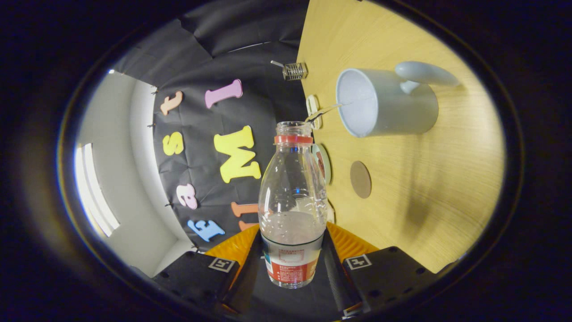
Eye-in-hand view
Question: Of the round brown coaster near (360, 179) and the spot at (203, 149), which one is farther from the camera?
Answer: Of the pair the spot at (203, 149) and the round brown coaster near (360, 179), the one farther out is the spot at (203, 149).

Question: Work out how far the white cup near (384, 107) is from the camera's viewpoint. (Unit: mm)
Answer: The z-distance from the camera to the white cup near (384, 107) is 109 millimetres.

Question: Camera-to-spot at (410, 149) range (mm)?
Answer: The depth at the spot at (410, 149) is 181 millimetres.

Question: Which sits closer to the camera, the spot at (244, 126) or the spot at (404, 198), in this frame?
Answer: Between the spot at (244, 126) and the spot at (404, 198), the one more in the foreground is the spot at (404, 198).

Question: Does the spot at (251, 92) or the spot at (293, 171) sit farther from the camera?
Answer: Comparing the spot at (293, 171) and the spot at (251, 92), the more distant object is the spot at (251, 92).

